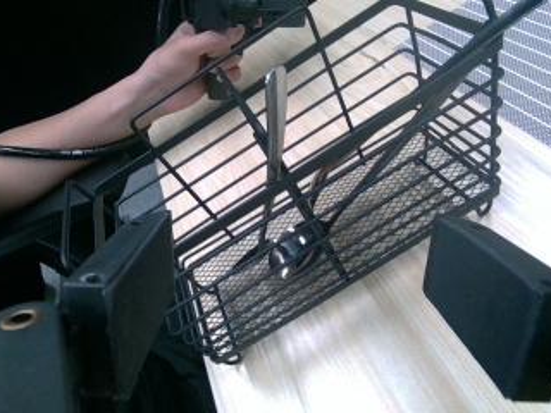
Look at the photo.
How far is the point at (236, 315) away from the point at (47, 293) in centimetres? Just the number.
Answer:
130.5
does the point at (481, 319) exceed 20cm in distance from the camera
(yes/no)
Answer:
No.
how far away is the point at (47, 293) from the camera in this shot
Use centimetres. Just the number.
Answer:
128.6
